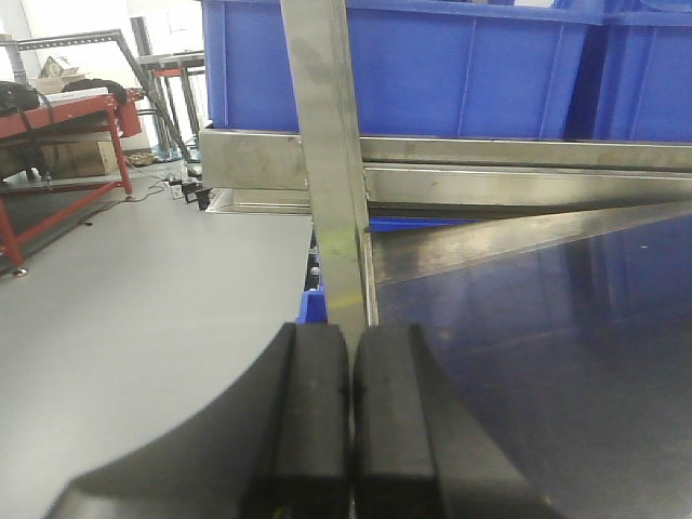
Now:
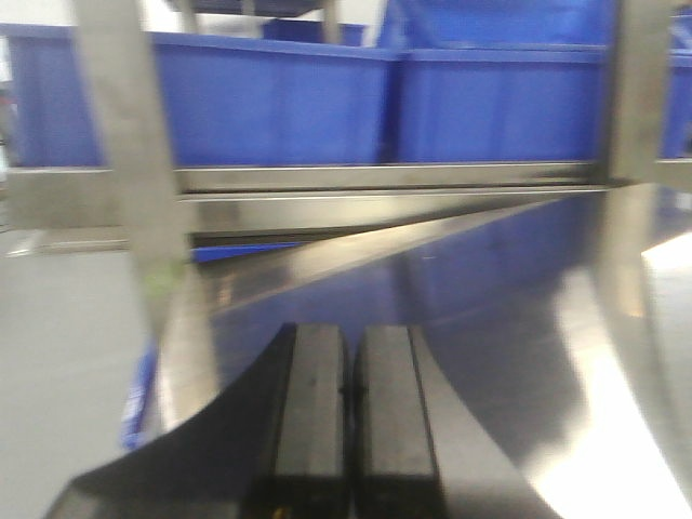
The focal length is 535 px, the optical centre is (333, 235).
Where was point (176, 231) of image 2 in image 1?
[357, 199]
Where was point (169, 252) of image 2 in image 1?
[348, 219]
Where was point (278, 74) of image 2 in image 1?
[469, 39]
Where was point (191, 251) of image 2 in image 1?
[367, 220]
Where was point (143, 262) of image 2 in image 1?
[321, 227]
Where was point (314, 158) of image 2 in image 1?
[496, 131]
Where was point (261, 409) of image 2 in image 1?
on the gripper
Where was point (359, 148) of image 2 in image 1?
[549, 122]
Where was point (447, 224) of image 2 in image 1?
[652, 211]
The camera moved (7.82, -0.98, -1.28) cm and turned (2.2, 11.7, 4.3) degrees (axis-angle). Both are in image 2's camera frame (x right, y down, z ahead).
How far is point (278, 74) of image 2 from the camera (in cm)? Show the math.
In image 1: (469, 39)
Lens distortion: small
Without the rotation = (469, 39) rotated by (-2.2, -11.7, -4.3) degrees = (342, 62)
Parallax in x = 342 - 278 = 64 px
Pixels from centre = 342 - 333 = 9 px
Depth = (focal length · move right - pixels from centre · move ahead) / parallax = (535 · 7.82 - 9 · (-1.28)) / 64 = (4183.7 - (-11.52)) / 64 = 4195.22 / 64 = 65.6 cm
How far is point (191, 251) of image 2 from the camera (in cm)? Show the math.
In image 1: (367, 220)
Lens distortion: small
Without the rotation = (367, 220) rotated by (-2.2, -11.7, -4.3) degrees = (257, 242)
Parallax in x = 257 - 191 = 66 px
Pixels from centre = 257 - 333 = -76 px
Depth = (focal length · move right - pixels from centre · move ahead) / parallax = (535 · 7.82 - (-76) · (-1.28)) / 66 = (4183.7 - 97.28) / 66 = 4086.42 / 66 = 61.9 cm
